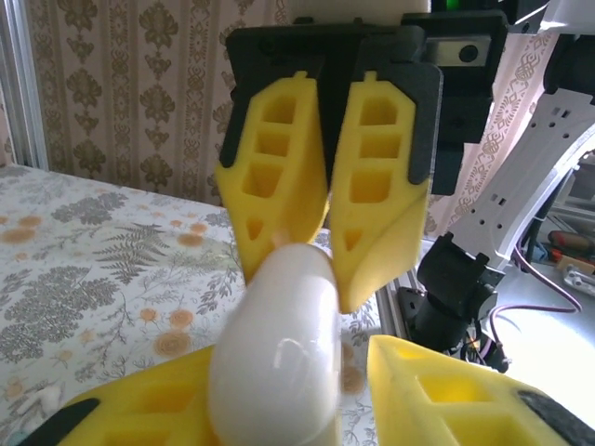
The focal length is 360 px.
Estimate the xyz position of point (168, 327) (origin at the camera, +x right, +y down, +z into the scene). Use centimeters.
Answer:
(-15.6, 12.3, 42.6)

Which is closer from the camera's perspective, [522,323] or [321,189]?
[321,189]

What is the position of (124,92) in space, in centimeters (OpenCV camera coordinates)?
(-33.3, -24.7, 67.7)

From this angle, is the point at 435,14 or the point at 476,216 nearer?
the point at 435,14

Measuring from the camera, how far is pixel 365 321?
504mm

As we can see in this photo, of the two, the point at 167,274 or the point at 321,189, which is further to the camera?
the point at 167,274

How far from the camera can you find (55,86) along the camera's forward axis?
68.3 cm

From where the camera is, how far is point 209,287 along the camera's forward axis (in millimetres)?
501

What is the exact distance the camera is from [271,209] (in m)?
0.097

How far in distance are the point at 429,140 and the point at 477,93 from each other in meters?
0.055

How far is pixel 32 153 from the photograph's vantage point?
0.720 m

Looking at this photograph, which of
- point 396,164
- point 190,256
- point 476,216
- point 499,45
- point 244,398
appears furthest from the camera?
point 190,256

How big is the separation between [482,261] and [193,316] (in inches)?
13.55

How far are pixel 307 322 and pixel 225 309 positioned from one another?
0.426 m

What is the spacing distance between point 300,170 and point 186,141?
0.667 metres

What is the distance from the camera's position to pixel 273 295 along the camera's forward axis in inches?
2.84

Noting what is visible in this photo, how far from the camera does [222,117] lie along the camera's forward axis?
68.5 cm

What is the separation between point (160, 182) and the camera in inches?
29.89

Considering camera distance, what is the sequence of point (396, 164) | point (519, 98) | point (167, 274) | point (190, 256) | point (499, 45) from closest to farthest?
1. point (396, 164)
2. point (499, 45)
3. point (167, 274)
4. point (190, 256)
5. point (519, 98)

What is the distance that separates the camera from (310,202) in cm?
11.5

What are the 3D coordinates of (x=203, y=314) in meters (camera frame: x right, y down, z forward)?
(-0.123, 0.114, 0.455)

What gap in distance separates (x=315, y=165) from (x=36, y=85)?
79.8 centimetres

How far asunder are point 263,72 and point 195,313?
39.2 cm
